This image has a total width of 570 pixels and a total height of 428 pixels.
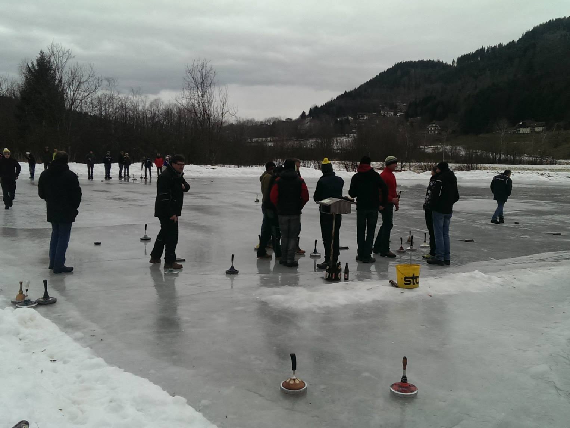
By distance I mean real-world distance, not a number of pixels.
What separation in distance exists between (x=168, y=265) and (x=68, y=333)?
311 cm

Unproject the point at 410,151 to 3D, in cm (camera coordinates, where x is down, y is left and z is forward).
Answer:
(-756, -1524, 5697)

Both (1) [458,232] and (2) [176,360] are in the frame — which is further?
(1) [458,232]

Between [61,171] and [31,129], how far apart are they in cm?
5040

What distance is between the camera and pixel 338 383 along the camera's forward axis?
14.2 ft

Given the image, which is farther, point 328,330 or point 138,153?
point 138,153

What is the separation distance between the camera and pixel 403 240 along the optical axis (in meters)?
11.9

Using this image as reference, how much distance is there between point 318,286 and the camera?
24.7ft

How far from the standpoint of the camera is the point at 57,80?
5518 centimetres

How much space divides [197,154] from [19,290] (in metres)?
47.5

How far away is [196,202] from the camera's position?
64.1 feet

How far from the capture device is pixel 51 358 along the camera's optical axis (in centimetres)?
474

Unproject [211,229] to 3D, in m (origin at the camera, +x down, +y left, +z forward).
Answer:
(0.43, 1.97, 12.95)

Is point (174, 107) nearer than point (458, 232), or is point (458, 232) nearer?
point (458, 232)

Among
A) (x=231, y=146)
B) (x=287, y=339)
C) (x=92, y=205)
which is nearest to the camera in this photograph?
(x=287, y=339)

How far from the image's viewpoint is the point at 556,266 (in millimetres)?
9205

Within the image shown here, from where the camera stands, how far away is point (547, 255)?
34.0ft

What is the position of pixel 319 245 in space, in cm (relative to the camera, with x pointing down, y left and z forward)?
(73, -80, 1103)

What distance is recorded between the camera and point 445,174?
925 cm

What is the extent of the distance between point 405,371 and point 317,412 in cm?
107

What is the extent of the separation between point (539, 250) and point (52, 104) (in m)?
55.2

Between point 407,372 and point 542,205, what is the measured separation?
19537mm

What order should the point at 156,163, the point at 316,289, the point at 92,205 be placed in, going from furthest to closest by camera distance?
the point at 156,163, the point at 92,205, the point at 316,289
